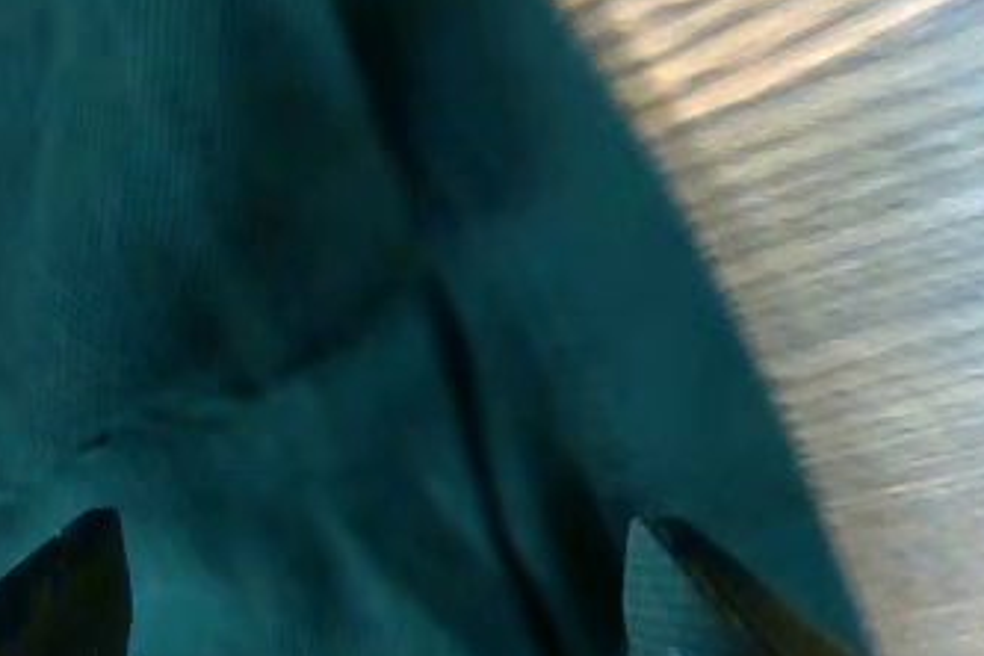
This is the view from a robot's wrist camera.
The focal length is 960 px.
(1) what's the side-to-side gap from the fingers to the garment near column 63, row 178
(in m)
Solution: 0.043 m to the left
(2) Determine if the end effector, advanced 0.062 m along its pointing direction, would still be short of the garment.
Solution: no
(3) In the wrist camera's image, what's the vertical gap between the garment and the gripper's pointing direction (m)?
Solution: 0.024 m up
